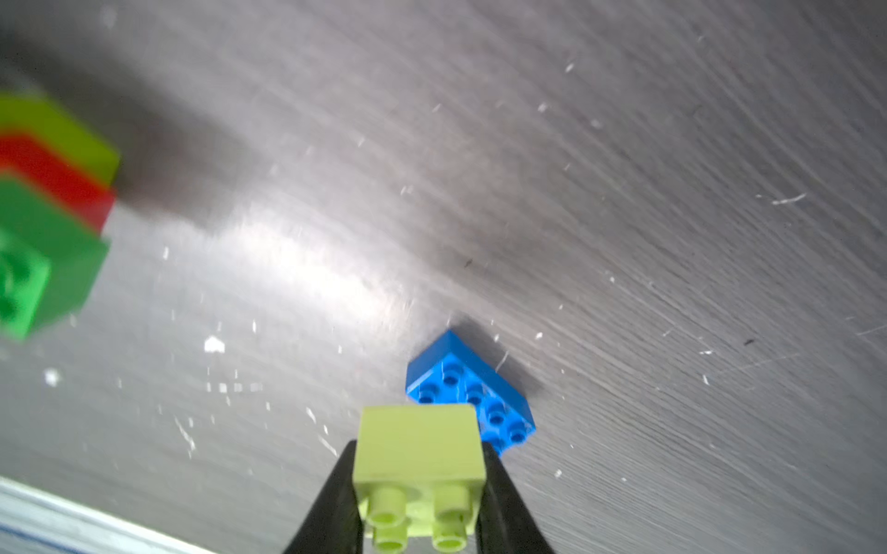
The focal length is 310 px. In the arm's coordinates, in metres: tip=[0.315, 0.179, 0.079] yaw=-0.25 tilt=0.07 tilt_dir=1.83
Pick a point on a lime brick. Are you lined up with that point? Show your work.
Lime brick: pixel (418, 430)
Where the gripper would land: (429, 456)
Offset right in the image ≈ -0.003 m
Offset up in the image ≈ 0.015 m
Image right, in the arm's axes = (cos(yaw), sin(yaw)) = (cos(-0.25), sin(-0.25)) = (0.969, -0.247)
Image up, in the arm's axes = (-sin(yaw), cos(yaw)) = (0.247, 0.969)
Move = offset right · image right + offset up · image up = -0.003 · (0.969, -0.247) + 0.015 · (0.247, 0.969) = (0.001, 0.015) m
New position = tip + move = (0.315, 0.179) + (0.001, 0.015) = (0.316, 0.194) m
Distance to move = √(0.001² + 0.015²) = 0.015 m
Lined up (within 0.02 m)? 0.015 < 0.02, so yes
